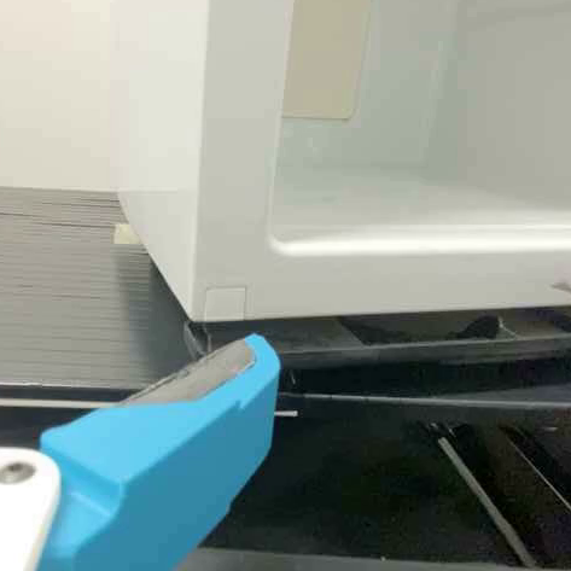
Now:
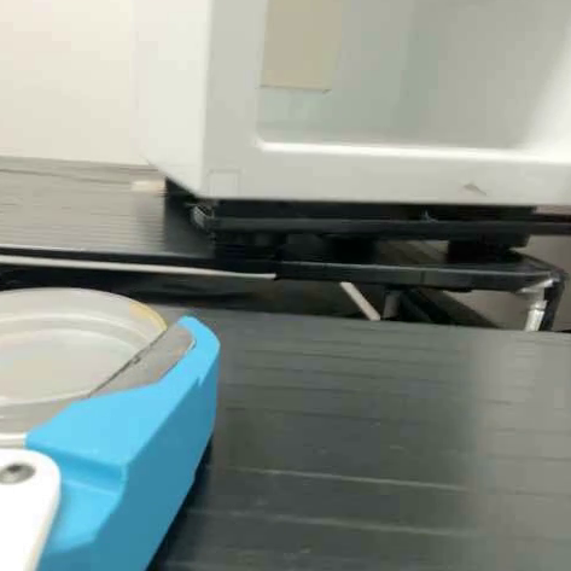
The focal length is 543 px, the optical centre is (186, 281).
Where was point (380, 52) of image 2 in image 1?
[411, 80]
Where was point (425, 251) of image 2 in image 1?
[493, 365]
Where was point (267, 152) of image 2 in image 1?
[285, 258]
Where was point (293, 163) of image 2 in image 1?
[322, 272]
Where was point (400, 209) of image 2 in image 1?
[464, 319]
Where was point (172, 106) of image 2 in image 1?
[154, 179]
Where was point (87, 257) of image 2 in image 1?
[43, 392]
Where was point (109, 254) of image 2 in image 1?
[72, 386]
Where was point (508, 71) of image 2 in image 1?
out of view
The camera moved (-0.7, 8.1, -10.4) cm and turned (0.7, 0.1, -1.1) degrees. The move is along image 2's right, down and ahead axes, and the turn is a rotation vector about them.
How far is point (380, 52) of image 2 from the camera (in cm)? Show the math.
Same point in image 1: (411, 80)
Lens distortion: small
With the camera's turn undone = (411, 80) rotated by (-0.7, -0.1, 1.1) degrees = (413, 92)
Disparity in y = 92 - 52 = 40 px
Pixels from centre = 92 - 281 = -189 px
Depth = (focal length × move down - pixels from centre × move ahead) / disparity = (543 × 8.1 - (-189) × (-10.4)) / 40 = (4398.3 - 1965.6) / 40 = 2432.7 / 40 = 60.8 cm
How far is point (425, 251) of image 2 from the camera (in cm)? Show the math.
Same point in image 1: (493, 365)
Lens distortion: small
With the camera's turn undone = (493, 365) rotated by (-0.7, -0.1, 1.1) degrees = (491, 378)
Disparity in y = 378 - 251 = 127 px
Pixels from centre = 378 - 281 = 97 px
Depth = (focal length × move down - pixels from centre × move ahead) / disparity = (543 × 8.1 - 97 × (-10.4)) / 127 = (4398.3 - (-1008.8)) / 127 = 5407.1 / 127 = 42.6 cm
